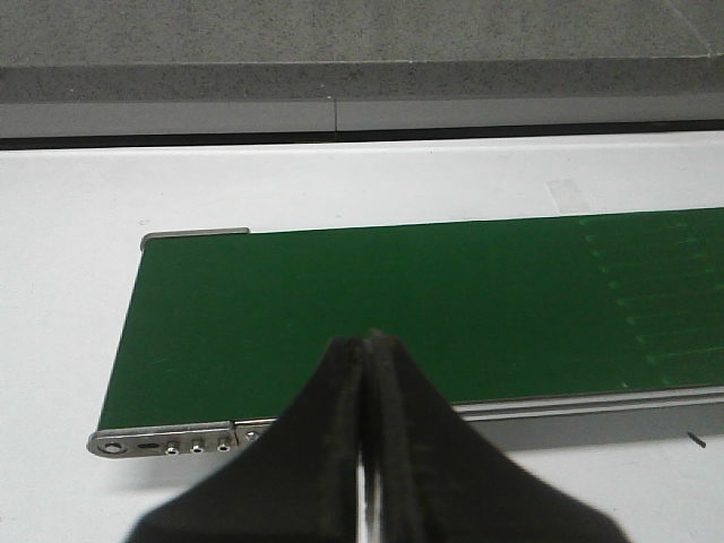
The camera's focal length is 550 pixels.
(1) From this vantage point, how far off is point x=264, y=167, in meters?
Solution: 0.575 meters
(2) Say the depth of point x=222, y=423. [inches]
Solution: 12.3 inches
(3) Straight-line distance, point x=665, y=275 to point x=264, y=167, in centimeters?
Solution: 37.8 centimeters
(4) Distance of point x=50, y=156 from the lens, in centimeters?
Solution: 58.3 centimeters
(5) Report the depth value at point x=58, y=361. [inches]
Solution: 16.5 inches
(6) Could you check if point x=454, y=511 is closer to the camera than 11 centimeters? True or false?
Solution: True
